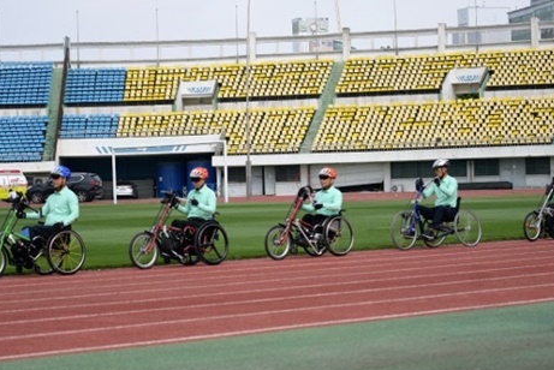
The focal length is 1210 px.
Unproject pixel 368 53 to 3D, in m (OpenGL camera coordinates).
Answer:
(5.81, 8.36, -76.86)

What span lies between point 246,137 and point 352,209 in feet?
88.3

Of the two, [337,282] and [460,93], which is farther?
[460,93]

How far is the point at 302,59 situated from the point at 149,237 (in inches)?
2248

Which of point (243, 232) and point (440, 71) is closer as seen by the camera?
point (243, 232)

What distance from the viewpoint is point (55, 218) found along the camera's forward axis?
760 inches

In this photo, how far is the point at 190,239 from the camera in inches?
805

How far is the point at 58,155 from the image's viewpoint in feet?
229

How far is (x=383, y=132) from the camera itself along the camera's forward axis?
69823 mm

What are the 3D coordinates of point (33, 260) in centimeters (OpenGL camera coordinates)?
(-386, -119, -1912)

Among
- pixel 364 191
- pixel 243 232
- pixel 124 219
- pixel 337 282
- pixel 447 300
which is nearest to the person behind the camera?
pixel 447 300

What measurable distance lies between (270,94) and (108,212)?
29.9m

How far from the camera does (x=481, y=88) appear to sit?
236ft

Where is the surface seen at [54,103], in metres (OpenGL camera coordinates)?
(-13.63, 4.97, -74.11)

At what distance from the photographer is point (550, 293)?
14105mm

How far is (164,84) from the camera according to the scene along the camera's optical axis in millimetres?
75549

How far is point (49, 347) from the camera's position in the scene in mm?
10963

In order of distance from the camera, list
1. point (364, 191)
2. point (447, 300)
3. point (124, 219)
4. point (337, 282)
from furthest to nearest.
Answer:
point (364, 191), point (124, 219), point (337, 282), point (447, 300)

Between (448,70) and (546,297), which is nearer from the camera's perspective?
(546,297)

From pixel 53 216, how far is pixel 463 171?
51.1 metres

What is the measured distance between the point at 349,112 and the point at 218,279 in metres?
54.9

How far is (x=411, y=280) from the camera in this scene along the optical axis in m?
16.4

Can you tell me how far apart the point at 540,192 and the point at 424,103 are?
612 inches
